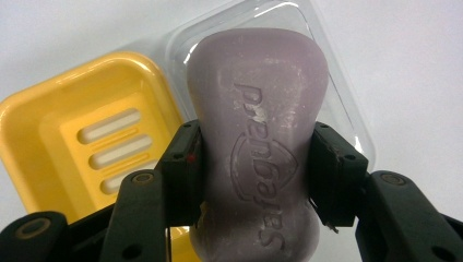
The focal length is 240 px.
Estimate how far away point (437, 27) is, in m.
0.156
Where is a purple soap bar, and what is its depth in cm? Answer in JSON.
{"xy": [258, 135], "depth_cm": 7.9}
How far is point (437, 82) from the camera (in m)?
0.158
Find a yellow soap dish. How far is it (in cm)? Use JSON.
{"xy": [82, 135], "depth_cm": 14.7}
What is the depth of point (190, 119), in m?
0.155
